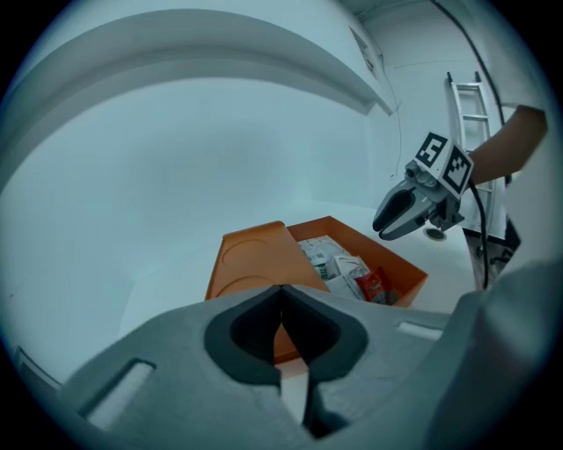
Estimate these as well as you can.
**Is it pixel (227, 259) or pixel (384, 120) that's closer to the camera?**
pixel (227, 259)

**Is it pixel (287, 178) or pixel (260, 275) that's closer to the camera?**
pixel (260, 275)

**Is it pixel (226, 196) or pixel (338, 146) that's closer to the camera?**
pixel (226, 196)

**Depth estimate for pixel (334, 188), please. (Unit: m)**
roughly 0.754 metres

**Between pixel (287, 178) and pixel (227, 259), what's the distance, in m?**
roughly 0.428 metres

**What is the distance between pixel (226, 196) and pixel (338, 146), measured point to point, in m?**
roughly 0.691 metres

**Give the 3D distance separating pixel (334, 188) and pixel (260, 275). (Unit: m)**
roughly 0.735 metres

